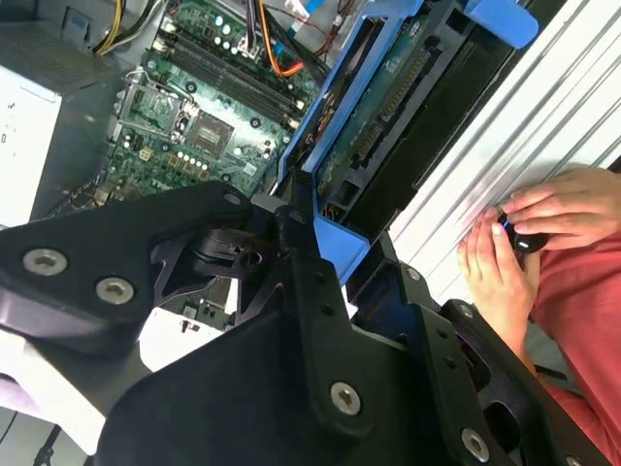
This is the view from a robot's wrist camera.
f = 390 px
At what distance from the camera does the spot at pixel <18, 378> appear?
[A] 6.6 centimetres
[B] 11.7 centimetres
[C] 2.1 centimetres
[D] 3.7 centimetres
A
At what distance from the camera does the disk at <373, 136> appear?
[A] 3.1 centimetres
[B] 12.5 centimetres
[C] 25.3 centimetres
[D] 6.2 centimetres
B
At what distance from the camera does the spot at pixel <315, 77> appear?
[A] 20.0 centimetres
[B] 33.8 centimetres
B
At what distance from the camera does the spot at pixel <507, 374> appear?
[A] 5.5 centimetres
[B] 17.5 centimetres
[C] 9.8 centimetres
C
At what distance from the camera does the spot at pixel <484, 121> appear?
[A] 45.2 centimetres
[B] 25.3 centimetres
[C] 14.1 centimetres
A
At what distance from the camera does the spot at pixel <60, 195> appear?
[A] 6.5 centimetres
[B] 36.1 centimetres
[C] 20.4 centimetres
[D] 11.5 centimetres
B
